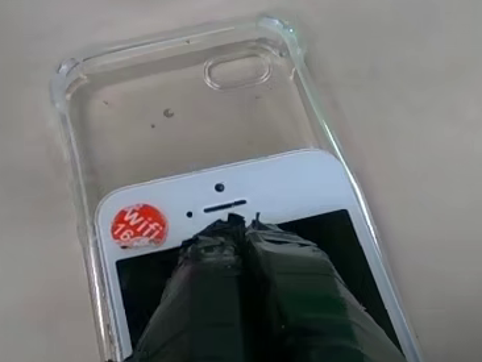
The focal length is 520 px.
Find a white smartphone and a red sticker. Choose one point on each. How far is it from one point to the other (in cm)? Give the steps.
White smartphone: pixel (302, 191), depth ≈ 10.8 cm
Red sticker: pixel (141, 224), depth ≈ 10.6 cm
Offset across the image ≈ 3.4 cm
Depth offset = 10.8 − 10.6 = 0.2 cm
Distance = √(offset across the image² + depth offset²) = √(3.4² + 0.2²) = 3.4 cm
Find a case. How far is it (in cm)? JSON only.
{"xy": [211, 95], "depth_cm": 12.2}
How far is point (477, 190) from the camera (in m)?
0.12
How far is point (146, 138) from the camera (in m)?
0.12
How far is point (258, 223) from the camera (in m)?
0.10
